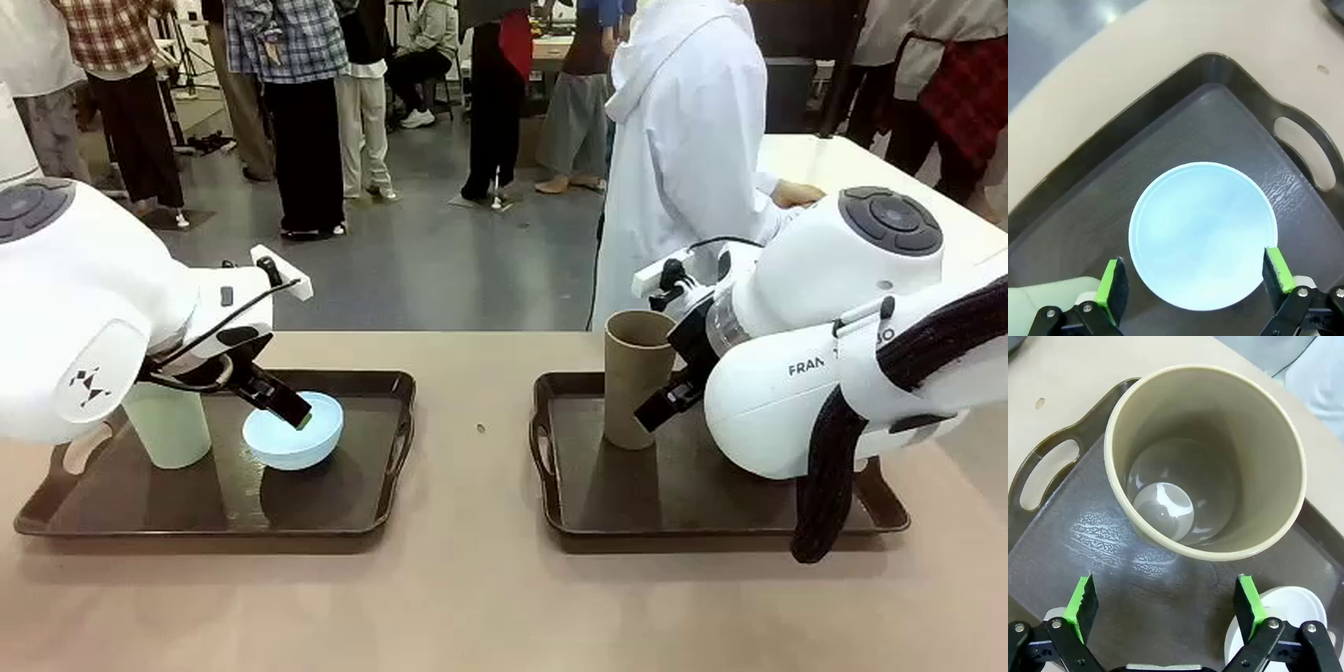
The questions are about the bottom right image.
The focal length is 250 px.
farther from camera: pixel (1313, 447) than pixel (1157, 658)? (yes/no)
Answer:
Yes.
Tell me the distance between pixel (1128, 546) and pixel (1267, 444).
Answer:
~0.164 metres.
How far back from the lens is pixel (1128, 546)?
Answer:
~0.241 metres.
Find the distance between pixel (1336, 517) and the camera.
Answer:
~0.302 metres.
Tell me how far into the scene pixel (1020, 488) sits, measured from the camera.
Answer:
~0.207 metres.
